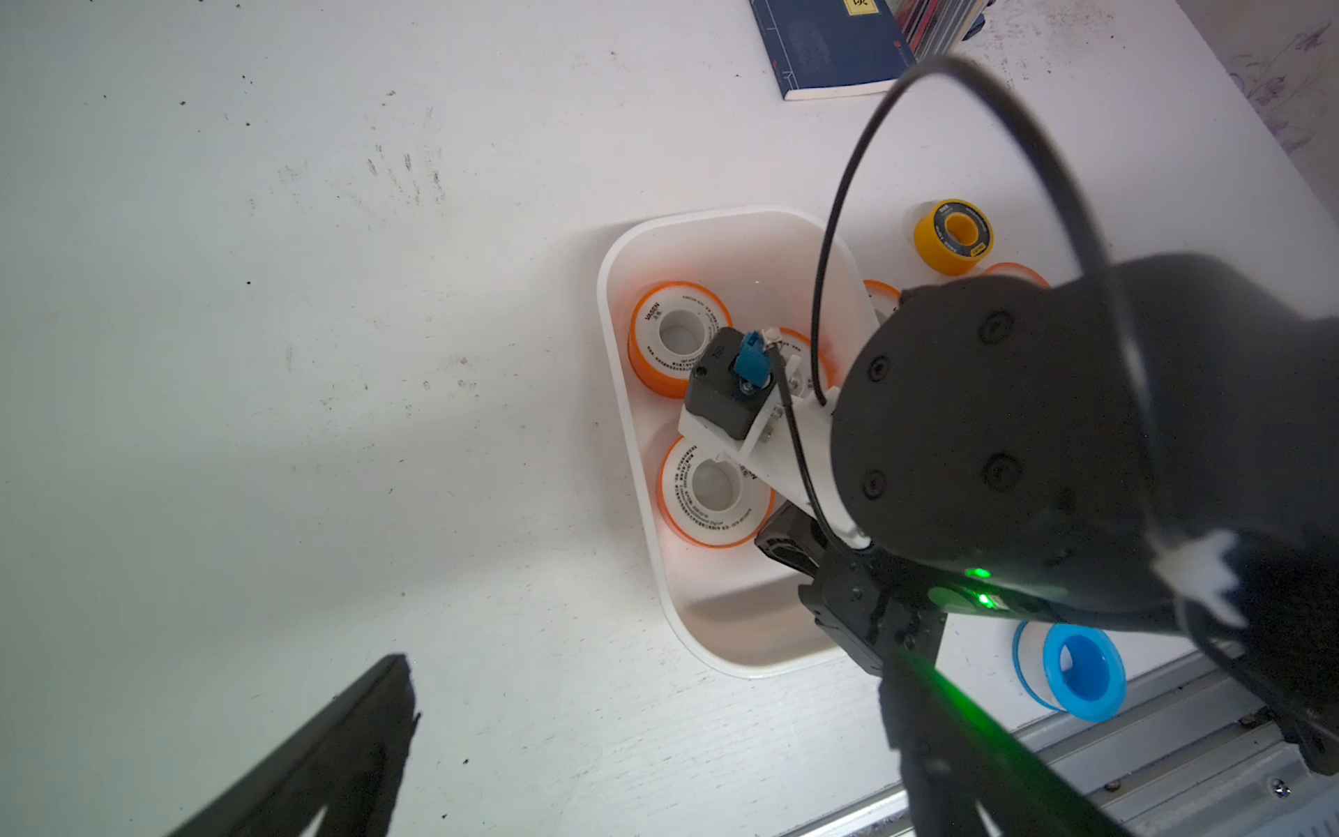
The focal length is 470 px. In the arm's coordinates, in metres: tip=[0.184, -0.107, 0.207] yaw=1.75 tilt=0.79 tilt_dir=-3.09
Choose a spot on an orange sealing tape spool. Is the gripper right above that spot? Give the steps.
Orange sealing tape spool: at (681, 315)
Where the gripper would land: (621, 608)
Offset right in the picture ≈ 0.035 m
Offset up in the picture ≈ 0.174 m
Picture right, in the arm's axes = (cos(yaw), sin(yaw)) = (cos(1.75), sin(1.75)) = (-0.178, 0.984)
Picture up, in the arm's axes = (-sin(yaw), cos(yaw)) = (-0.984, -0.178)
Move = offset right × picture right + offset up × picture up = 0.035 × (-0.178, 0.984) + 0.174 × (-0.984, -0.178) = (-0.177, 0.003) m
New position = tip + move = (0.184, -0.107) + (-0.177, 0.003) = (0.007, -0.104) m
Length of the move = √((-0.177)² + 0.003²) = 0.177 m
Lined up (within 0.02 m)? 0.177 ≥ 0.02, so no
